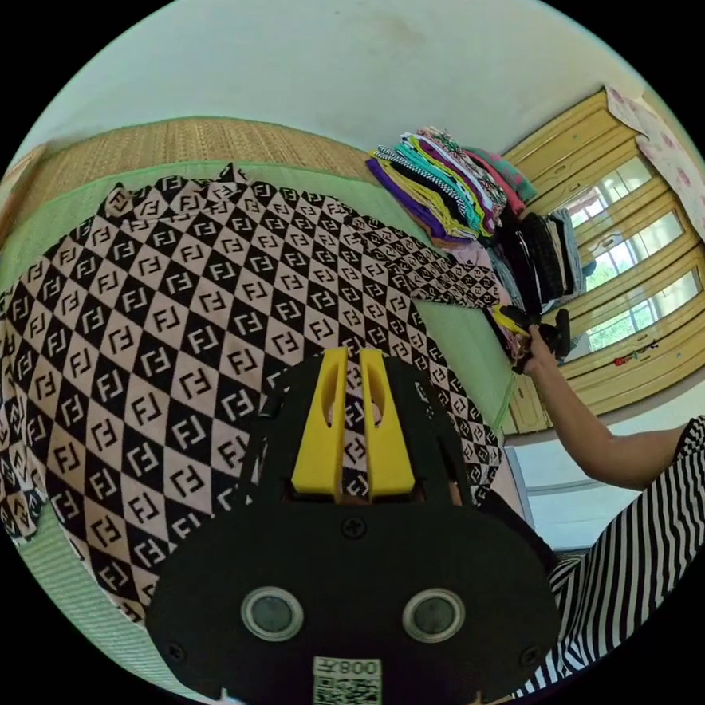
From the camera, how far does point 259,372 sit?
0.23 meters

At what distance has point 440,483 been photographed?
6.0cm

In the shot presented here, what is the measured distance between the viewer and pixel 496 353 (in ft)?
2.05

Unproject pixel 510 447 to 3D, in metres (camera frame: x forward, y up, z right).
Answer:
(1.668, -0.876, 1.474)

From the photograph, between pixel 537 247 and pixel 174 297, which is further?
pixel 537 247

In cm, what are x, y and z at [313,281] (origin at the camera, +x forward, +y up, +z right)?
(31.6, 10.4, -5.6)

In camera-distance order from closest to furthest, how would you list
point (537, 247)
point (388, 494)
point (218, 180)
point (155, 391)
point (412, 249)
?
point (388, 494) < point (155, 391) < point (218, 180) < point (412, 249) < point (537, 247)

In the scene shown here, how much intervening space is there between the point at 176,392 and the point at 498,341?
2.760 ft

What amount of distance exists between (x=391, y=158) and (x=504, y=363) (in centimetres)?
76.6

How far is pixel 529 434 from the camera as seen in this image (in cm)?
157.5

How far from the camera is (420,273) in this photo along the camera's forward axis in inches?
19.89

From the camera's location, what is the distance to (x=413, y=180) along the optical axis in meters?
0.58

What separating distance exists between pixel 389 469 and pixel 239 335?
0.23m

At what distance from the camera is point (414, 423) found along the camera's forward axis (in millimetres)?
79

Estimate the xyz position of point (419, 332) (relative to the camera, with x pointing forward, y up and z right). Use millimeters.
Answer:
(404, 36, 125)

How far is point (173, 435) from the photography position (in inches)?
6.33

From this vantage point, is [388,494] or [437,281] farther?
[437,281]

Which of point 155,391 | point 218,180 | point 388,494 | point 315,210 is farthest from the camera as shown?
point 315,210

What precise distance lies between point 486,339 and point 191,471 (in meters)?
0.74

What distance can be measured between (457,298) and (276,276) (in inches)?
18.55

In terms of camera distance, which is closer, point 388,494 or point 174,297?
point 388,494

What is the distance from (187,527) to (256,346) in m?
0.20

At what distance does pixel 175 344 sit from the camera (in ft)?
0.62
